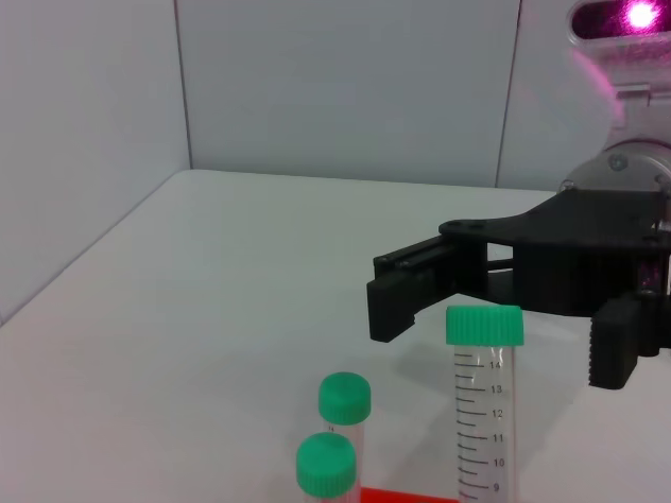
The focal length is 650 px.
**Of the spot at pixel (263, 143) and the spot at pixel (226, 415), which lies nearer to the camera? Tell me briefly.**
I'd say the spot at pixel (226, 415).

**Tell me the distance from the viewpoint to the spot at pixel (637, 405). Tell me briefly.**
Roughly 16.9 inches from the viewpoint.

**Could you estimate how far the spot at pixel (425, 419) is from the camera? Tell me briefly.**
I'd say 16.1 inches.

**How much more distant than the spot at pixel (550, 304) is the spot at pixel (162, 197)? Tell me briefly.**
About 18.8 inches further away.

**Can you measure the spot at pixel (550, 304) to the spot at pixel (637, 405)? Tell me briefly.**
Approximately 9.6 inches.

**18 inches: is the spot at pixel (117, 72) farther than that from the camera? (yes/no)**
yes

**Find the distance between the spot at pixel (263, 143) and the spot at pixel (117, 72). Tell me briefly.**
Estimated: 8.5 inches.

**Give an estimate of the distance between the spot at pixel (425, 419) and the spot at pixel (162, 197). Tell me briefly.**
Roughly 16.7 inches.

